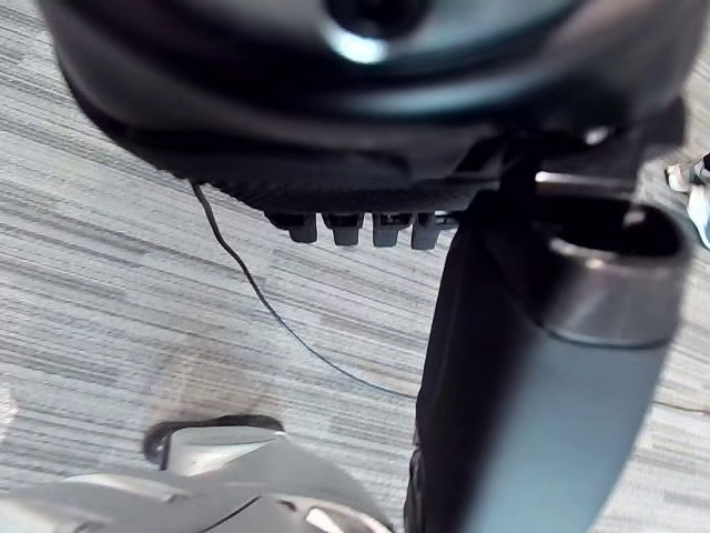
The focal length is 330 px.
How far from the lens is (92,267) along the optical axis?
0.537 m

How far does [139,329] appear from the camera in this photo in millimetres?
547

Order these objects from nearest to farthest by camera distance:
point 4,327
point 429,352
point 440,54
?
1. point 440,54
2. point 429,352
3. point 4,327

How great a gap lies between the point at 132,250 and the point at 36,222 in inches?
5.66

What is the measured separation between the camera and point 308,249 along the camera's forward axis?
0.658 meters

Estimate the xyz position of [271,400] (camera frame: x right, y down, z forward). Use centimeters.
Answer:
(-17.8, 20.9, 59.7)

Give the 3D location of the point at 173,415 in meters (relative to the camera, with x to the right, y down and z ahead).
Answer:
(-0.323, 0.217, 0.546)

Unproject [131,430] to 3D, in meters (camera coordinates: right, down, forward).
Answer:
(-0.381, 0.233, 0.528)

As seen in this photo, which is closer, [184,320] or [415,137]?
[415,137]

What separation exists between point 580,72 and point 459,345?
0.043 metres

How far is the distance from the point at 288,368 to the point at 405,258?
0.330 metres

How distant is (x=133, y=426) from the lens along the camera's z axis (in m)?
0.530

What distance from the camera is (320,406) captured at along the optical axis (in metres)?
0.623

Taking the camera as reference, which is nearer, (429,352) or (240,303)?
(429,352)

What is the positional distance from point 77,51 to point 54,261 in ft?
2.157

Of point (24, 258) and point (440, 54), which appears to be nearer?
point (440, 54)

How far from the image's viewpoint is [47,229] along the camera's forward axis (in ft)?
1.722

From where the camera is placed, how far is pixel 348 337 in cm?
65.8

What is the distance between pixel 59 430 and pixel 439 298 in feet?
2.251

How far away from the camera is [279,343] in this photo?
613 millimetres

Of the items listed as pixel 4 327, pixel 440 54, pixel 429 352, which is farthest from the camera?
pixel 4 327

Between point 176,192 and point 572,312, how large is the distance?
68.2cm

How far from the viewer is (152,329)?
0.554 metres
